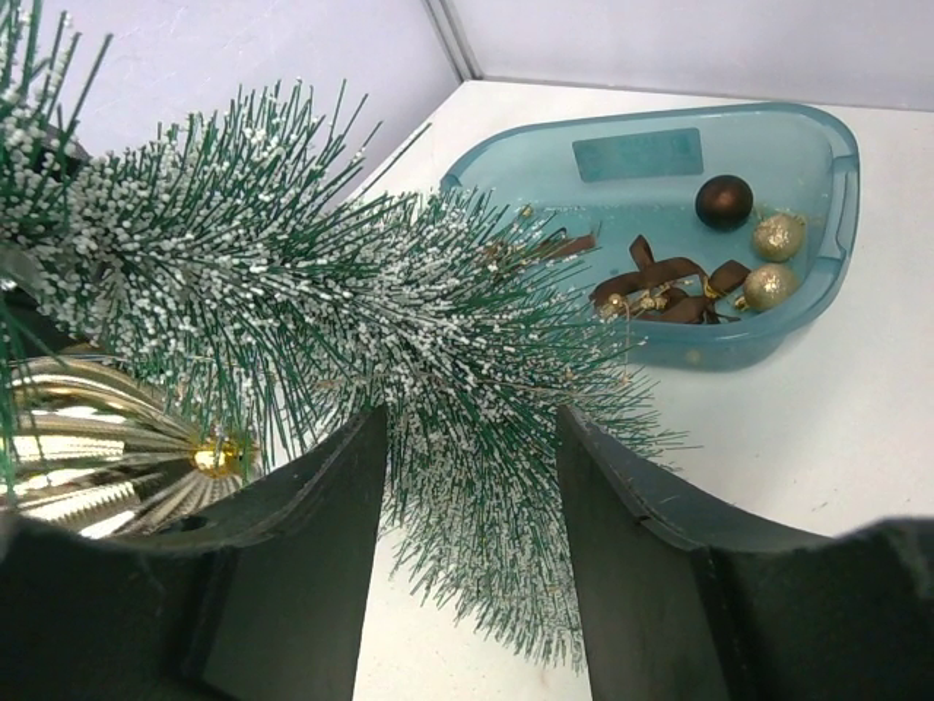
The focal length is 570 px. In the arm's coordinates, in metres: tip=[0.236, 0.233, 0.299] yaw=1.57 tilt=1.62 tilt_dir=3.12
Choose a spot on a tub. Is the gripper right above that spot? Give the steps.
Tub: pixel (839, 219)
Going straight down, the gripper lands at: (654, 671)
Gap right in the picture ≈ 0.193 m
Gap up in the picture ≈ 0.237 m
Picture right, in the arm's axes = (cos(yaw), sin(yaw)) = (cos(1.57), sin(1.57)) = (0.001, 1.000)
Picture up, in the arm's axes = (-sin(yaw), cos(yaw)) = (-1.000, 0.001)
Move = gap right × picture right + gap up × picture up = 0.193 × (0.001, 1.000) + 0.237 × (-1.000, 0.001) = (-0.237, 0.193) m
Goal = tip + move = (0.236, 0.233) + (-0.237, 0.193) = (-0.001, 0.426) m
Distance to move = √((-0.237)² + 0.193²) = 0.306 m
Lined up (within 0.02 m)? 0.306 ≥ 0.02, so no
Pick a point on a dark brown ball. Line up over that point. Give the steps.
Dark brown ball: pixel (724, 200)
Going straight down, the gripper lands at: (654, 671)
Gap right in the picture ≈ 0.144 m
Gap up in the picture ≈ 0.340 m
Picture right, in the arm's axes = (cos(yaw), sin(yaw)) = (cos(1.57), sin(1.57)) = (0.001, 1.000)
Picture up, in the arm's axes = (-sin(yaw), cos(yaw)) = (-1.000, 0.001)
Move = gap right × picture right + gap up × picture up = 0.144 × (0.001, 1.000) + 0.340 × (-1.000, 0.001) = (-0.340, 0.144) m
Goal = tip + move = (0.236, 0.233) + (-0.340, 0.144) = (-0.104, 0.377) m
Distance to move = √((-0.340)² + 0.144²) = 0.369 m
Lined up before moving (within 0.02 m)? 0.369 ≥ 0.02, so no
